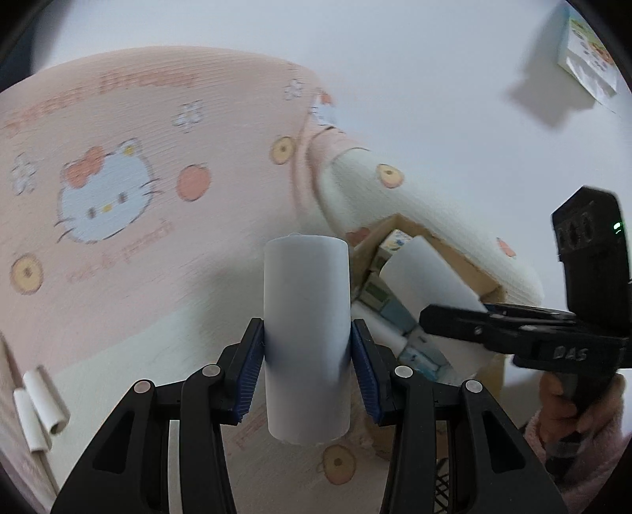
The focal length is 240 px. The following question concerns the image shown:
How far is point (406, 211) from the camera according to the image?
0.383 meters

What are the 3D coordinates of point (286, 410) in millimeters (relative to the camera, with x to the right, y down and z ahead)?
(-12, 68, 97)

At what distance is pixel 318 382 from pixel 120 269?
418 mm

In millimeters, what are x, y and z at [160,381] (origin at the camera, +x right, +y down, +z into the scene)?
(-217, 169, 266)

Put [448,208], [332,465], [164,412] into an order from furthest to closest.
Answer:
[448,208] > [332,465] > [164,412]

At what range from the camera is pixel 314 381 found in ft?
0.315

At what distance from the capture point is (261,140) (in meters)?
0.447

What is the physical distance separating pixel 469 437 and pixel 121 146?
0.495 meters

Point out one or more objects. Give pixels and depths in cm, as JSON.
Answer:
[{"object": "cardboard box", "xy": [470, 269], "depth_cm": 35.9}, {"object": "white paper roll", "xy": [307, 308], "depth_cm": 10.1}, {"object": "pink cartoon-cat blanket", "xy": [119, 178], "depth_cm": 29.6}]

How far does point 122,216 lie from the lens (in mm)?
323

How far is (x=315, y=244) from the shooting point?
107mm

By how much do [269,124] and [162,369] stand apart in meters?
0.491

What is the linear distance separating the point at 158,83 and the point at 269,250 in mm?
411

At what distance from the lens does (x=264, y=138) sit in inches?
17.61

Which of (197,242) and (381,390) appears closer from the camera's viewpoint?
(381,390)

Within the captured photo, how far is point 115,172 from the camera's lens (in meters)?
0.286

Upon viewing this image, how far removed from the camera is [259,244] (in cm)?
48.9

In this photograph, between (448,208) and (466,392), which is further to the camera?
(448,208)
